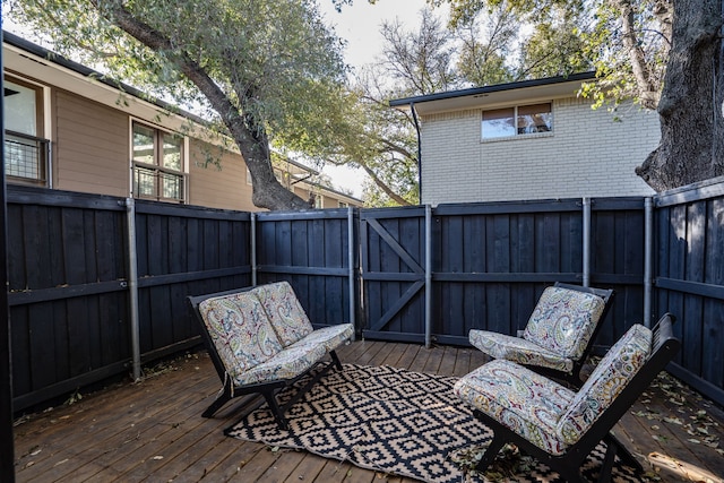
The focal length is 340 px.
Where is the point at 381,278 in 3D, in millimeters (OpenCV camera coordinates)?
(278, 525, 4820)

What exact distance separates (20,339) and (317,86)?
5.94 metres

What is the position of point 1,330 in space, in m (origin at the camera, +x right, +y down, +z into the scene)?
(-0.89, 0.22, 0.84)

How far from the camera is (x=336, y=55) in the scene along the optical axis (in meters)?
6.82

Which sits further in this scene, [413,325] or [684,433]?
[413,325]

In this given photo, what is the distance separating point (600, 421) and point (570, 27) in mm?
9622

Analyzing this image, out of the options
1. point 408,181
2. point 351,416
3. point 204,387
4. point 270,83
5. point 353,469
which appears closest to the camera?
point 353,469

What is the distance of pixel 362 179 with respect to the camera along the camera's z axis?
1555cm

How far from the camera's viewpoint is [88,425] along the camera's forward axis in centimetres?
267

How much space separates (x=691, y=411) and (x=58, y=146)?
901 cm

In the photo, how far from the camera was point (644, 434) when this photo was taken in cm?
248

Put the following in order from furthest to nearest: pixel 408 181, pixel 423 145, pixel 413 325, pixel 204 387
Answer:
pixel 408 181 → pixel 423 145 → pixel 413 325 → pixel 204 387

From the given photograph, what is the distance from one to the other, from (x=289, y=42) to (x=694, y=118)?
5.84 meters

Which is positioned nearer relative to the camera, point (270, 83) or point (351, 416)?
point (351, 416)

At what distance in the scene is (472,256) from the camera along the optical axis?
4.46 metres

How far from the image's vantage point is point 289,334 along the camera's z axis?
3.51m

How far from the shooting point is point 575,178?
7.08 metres

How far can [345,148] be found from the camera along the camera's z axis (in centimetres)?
1131

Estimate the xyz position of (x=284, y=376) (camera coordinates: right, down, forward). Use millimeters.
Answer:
(-601, 1044, 2658)

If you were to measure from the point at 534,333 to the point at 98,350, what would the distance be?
4.29 m

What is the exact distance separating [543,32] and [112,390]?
11.5 meters

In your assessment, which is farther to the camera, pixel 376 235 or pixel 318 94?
pixel 318 94

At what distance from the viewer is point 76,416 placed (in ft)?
9.24
